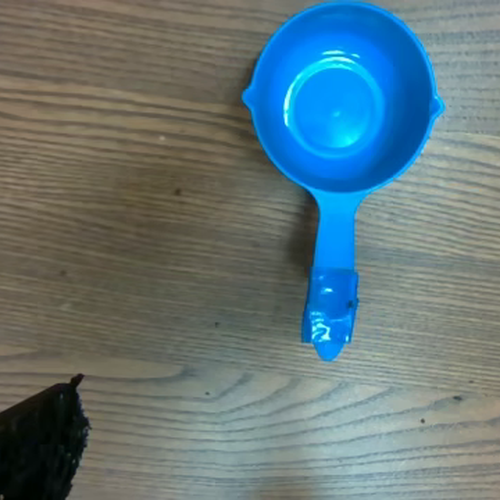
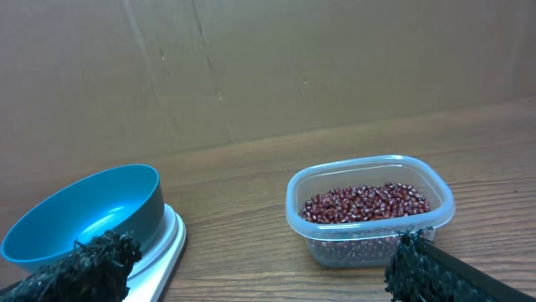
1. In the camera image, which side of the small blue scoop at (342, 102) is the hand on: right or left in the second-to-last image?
left
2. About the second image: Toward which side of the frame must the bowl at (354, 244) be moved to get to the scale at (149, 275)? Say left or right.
left
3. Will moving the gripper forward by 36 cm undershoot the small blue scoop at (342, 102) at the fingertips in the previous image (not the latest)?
nope
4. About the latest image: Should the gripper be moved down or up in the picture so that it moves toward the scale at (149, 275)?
down
